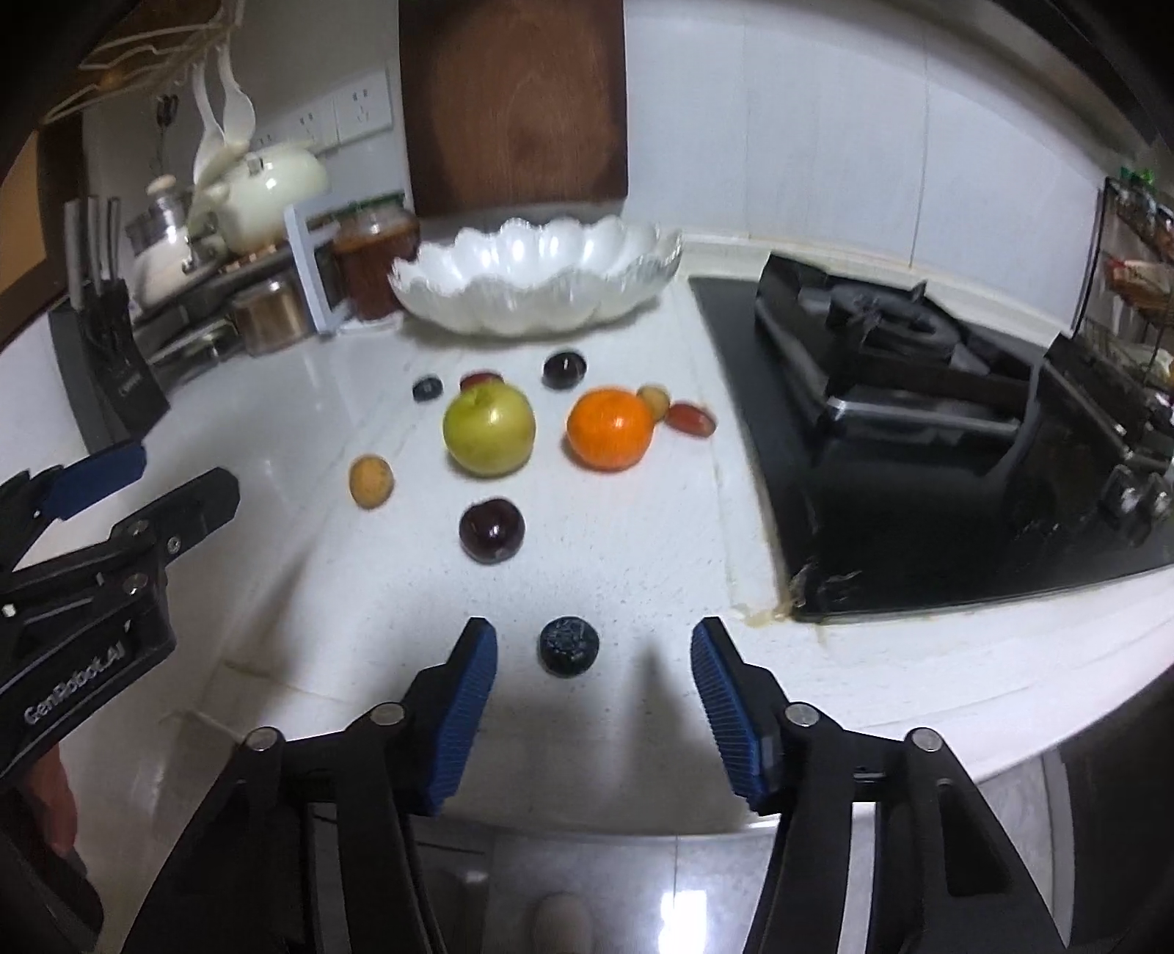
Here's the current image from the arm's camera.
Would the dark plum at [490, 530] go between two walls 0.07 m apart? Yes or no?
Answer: yes
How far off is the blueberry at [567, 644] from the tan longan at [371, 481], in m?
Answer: ~0.139 m
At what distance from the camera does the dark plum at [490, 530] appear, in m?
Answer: ~0.186 m
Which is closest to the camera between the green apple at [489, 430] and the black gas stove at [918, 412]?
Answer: the green apple
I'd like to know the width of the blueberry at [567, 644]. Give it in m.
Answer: ~0.022 m
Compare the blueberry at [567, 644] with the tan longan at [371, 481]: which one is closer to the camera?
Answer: the blueberry
